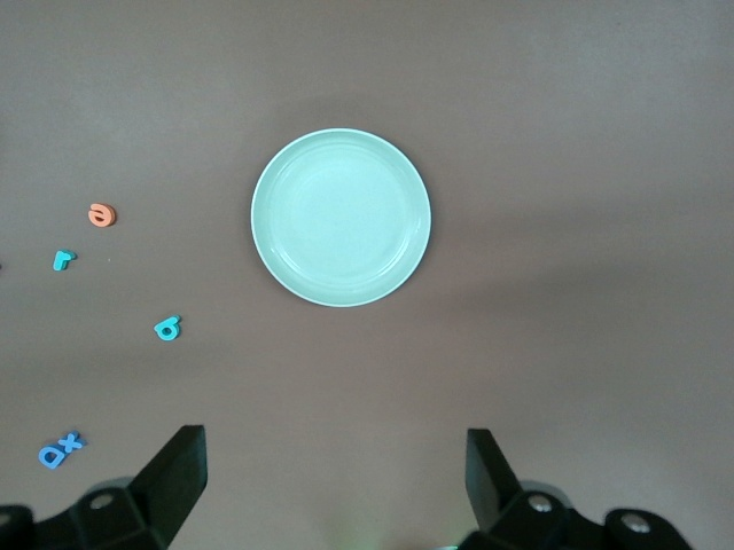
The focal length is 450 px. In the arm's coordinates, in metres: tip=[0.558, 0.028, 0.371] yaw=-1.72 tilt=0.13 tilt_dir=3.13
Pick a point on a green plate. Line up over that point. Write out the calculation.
Green plate: pixel (341, 219)
Spot straight below the gripper: (351, 250)
Offset right in the image ≈ -0.011 m
Offset up in the image ≈ 0.037 m
Image right, in the arm's axes = (cos(yaw), sin(yaw)) = (cos(-1.72), sin(-1.72)) = (-0.149, -0.989)
Image up, in the arm's axes = (-sin(yaw), cos(yaw)) = (0.989, -0.149)
Move = offset right · image right + offset up · image up = -0.011 · (-0.149, -0.989) + 0.037 · (0.989, -0.149) = (0.038, 0.005) m
Goal = tip + move = (0.558, 0.028) + (0.038, 0.005) = (0.596, 0.033) m
Length of the move = √(0.038² + 0.005²) = 0.038 m
Lined up before the move (within 0.02 m)? 0.038 ≥ 0.02, so no
